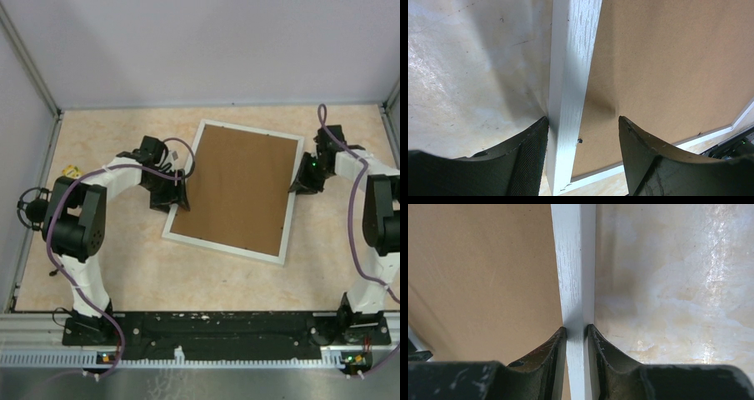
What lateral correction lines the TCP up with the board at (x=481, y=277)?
left: 10 cm
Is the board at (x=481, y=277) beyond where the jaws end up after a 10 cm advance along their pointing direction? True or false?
false
